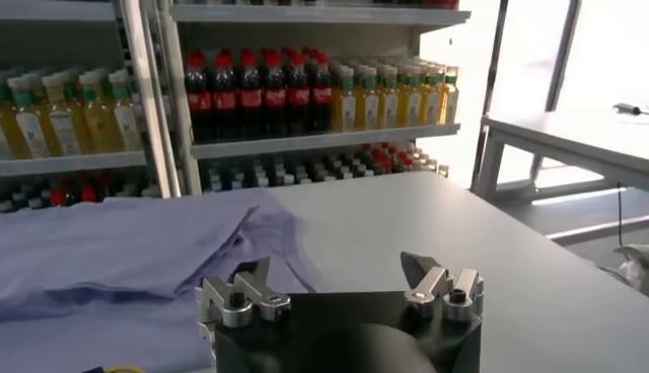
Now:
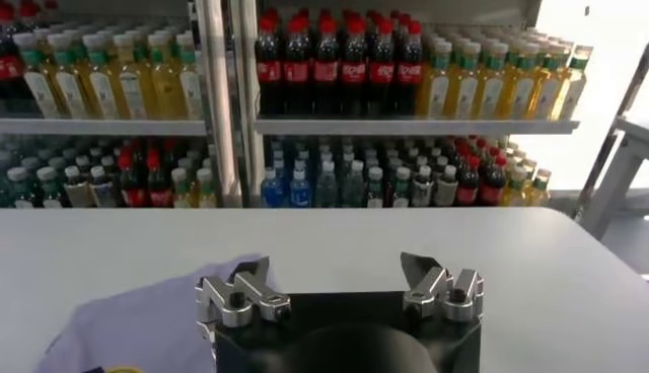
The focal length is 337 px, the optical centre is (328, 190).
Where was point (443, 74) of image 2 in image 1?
[350, 94]
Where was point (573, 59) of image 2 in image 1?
[446, 76]
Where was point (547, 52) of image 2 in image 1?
[426, 72]
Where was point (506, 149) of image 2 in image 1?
[413, 154]
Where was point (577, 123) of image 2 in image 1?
[459, 125]
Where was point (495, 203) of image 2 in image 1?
hidden
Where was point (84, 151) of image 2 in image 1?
[6, 196]
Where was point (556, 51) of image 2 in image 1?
[433, 71]
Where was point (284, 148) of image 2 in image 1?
[220, 172]
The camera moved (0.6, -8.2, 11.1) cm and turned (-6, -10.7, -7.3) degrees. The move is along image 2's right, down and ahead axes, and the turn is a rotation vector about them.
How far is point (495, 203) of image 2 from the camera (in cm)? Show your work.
In image 1: hidden, so can't triangulate
Estimated depth ≈ 99.2 cm
